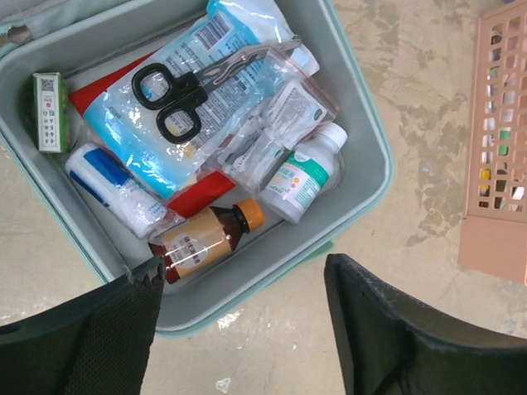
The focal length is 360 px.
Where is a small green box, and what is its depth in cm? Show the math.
Position in the image: (49, 82)
Endpoints: (49, 73), (54, 152)
Size in the image = √((54 − 49)² + (152 − 73)²) = 79 px
True size ≈ 5.6 cm
Distance from the camera = focal length × true size / size in the image = 360 × 5.6 / 79 = 25.5 cm
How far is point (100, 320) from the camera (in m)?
0.087
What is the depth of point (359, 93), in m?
0.301
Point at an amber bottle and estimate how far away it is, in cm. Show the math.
Position in the image: (198, 242)
Endpoints: (197, 214), (221, 257)
Size in the image = √((221 − 197)² + (257 − 214)²) = 49 px
True size ≈ 4.2 cm
Distance from the camera = focal length × true size / size in the image = 360 × 4.2 / 49 = 30.9 cm
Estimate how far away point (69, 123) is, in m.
0.290
